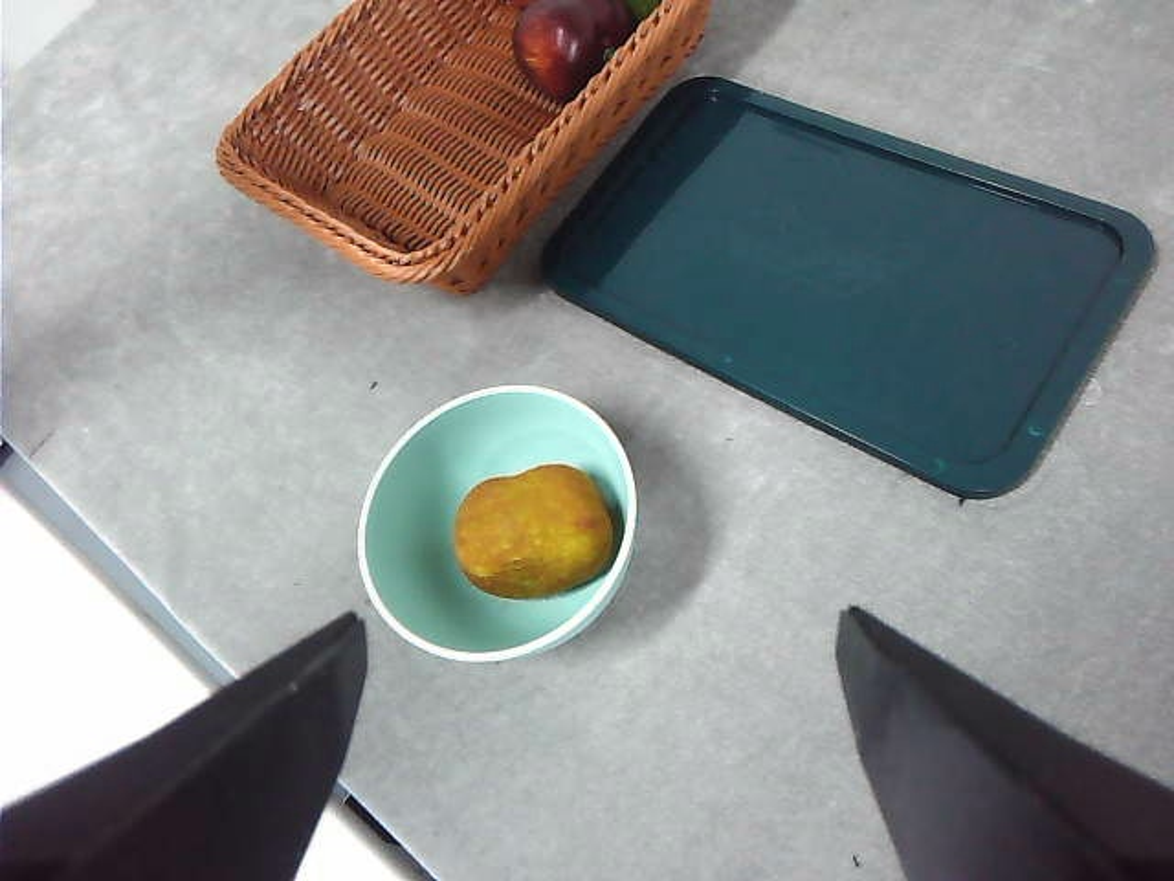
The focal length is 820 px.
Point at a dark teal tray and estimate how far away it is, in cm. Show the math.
Pixel: (914, 298)
Opposite edges: (625, 149), (1084, 375)
Span in pixels = √((1084 - 625)² + (375 - 149)²) = 512 px
Real span ≈ 26.7 cm
Depth = focal length · real span / span in pixels = 820 · 26.7 / 512 = 42.8 cm
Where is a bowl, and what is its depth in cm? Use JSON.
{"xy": [507, 430], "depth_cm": 38.8}
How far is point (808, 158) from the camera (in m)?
0.448
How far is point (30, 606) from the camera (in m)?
0.443
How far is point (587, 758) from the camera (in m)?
0.346
